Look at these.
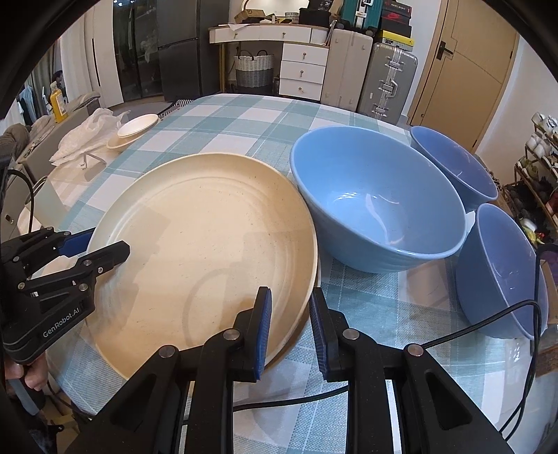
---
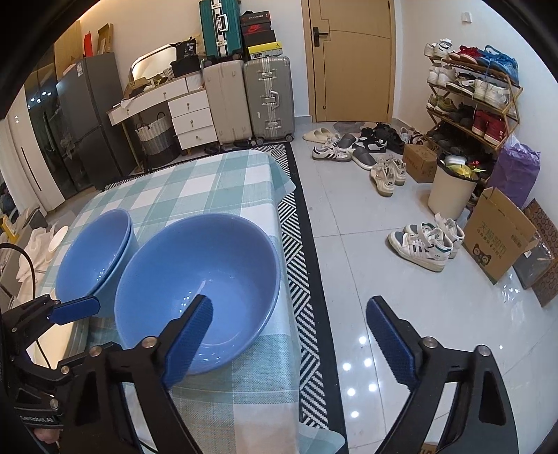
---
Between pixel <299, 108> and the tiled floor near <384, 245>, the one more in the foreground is the tiled floor near <384, 245>.
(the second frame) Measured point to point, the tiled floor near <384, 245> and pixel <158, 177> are 101.8 centimeters apart.
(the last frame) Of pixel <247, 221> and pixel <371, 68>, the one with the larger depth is pixel <371, 68>.
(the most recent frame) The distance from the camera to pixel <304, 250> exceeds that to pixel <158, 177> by 40.6 centimeters.
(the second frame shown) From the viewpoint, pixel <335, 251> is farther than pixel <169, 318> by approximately 77.3 centimeters.
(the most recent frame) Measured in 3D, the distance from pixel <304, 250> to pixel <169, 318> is 79.2 centimeters.
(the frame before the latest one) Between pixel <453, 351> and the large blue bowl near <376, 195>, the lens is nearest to pixel <453, 351>.
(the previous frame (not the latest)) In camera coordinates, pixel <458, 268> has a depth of 20.1 centimeters.
